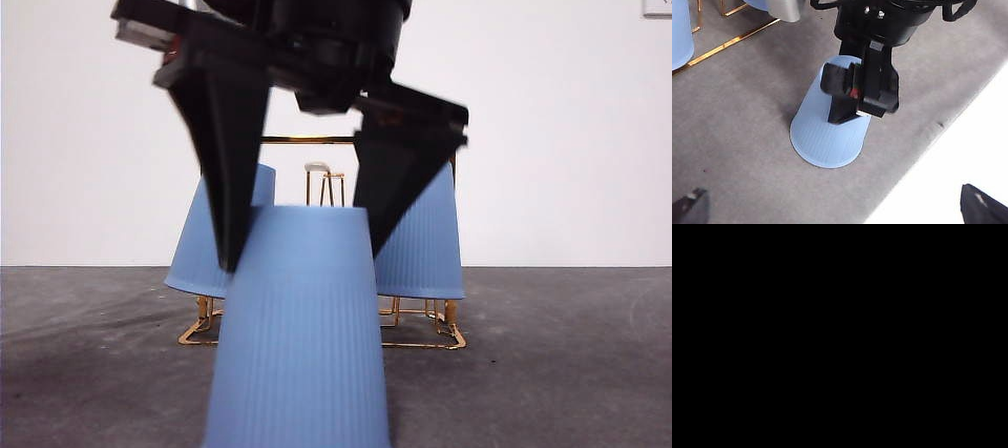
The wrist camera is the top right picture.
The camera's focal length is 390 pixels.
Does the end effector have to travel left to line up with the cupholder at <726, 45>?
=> Yep
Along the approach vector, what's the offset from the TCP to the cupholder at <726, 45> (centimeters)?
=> 37 cm
